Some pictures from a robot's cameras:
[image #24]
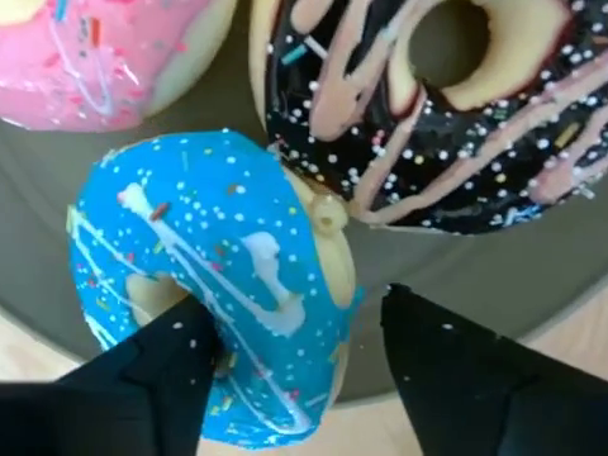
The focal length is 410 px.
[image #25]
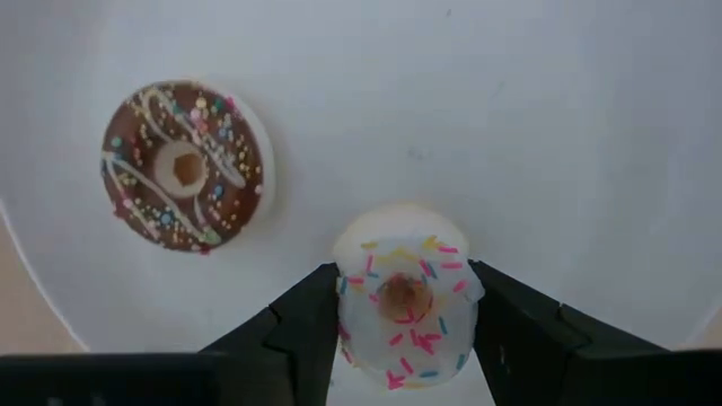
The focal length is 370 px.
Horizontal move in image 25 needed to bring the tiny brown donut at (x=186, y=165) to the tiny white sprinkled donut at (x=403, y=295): right.
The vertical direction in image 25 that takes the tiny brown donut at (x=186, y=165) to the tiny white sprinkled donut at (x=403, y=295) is down.
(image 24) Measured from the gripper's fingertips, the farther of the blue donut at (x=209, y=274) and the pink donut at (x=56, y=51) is the pink donut.
